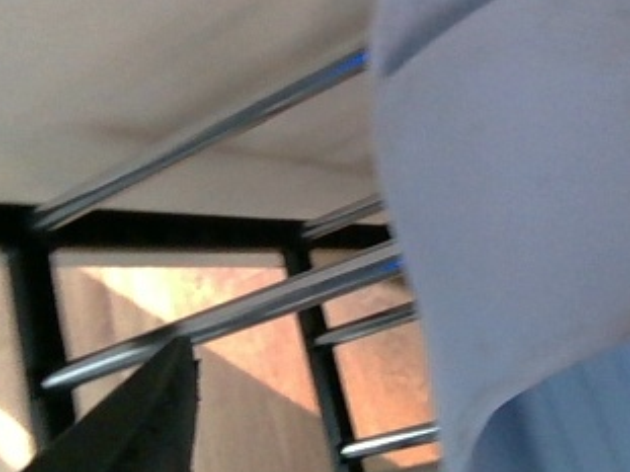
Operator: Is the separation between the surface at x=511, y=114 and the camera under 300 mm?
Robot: Yes.
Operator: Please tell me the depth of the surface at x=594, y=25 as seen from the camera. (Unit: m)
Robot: Roughly 0.133 m.
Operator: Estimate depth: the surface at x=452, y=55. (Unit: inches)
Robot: Roughly 6.0 in.
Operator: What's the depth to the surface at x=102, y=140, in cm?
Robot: Roughly 35.9 cm.
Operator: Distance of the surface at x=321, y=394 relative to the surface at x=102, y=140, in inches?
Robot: Roughly 7.4 in.
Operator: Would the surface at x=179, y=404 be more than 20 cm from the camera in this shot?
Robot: No.
